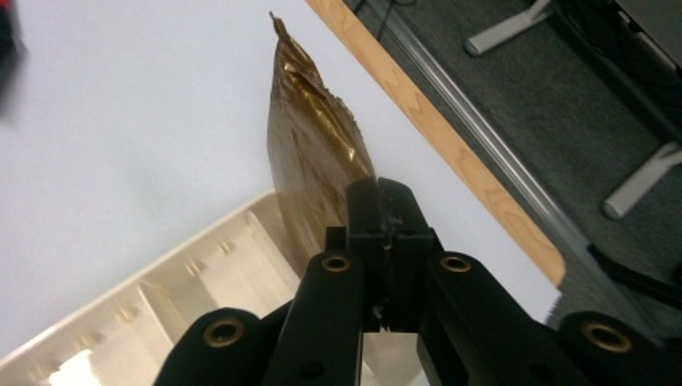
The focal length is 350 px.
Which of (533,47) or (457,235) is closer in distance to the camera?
(457,235)

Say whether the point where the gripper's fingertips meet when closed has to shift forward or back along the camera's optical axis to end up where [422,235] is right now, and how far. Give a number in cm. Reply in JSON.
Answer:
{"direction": "back", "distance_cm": 3.1}

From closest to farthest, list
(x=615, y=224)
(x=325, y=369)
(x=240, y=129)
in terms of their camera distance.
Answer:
(x=325, y=369) < (x=240, y=129) < (x=615, y=224)

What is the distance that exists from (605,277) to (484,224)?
111.0 cm

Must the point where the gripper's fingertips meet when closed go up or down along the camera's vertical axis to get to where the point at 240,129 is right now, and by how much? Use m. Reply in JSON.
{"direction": "up", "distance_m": 0.062}

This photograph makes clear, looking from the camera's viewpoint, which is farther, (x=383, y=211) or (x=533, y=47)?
(x=533, y=47)

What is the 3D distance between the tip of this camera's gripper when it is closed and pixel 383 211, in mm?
22

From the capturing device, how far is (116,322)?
23.4 centimetres

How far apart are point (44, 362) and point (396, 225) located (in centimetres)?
26.8

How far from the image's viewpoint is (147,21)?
323 mm

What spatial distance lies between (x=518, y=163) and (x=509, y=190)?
0.116 m

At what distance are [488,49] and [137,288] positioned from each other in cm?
141.7

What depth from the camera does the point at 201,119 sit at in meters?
0.304

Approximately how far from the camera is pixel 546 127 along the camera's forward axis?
128.2 cm

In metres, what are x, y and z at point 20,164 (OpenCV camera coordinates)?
(-0.239, -0.020, 0.259)

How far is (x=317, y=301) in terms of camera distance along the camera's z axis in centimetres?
6.3

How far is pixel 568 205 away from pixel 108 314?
135.0 centimetres

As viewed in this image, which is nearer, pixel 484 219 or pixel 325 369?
pixel 325 369

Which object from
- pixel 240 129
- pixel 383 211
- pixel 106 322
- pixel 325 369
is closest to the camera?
pixel 325 369

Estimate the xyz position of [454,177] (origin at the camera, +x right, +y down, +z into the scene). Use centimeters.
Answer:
(11.3, -1.4, 34.5)

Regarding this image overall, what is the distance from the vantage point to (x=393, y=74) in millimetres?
391

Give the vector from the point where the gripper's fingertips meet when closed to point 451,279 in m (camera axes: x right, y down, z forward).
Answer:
(0.013, 0.011, -0.043)

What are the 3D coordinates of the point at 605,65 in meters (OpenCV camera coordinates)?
(1.122, -0.538, 1.467)

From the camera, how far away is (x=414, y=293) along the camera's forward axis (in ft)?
0.267

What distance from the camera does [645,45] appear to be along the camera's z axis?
1.566 metres

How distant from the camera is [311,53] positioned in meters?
0.353

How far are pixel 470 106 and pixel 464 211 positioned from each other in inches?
40.08
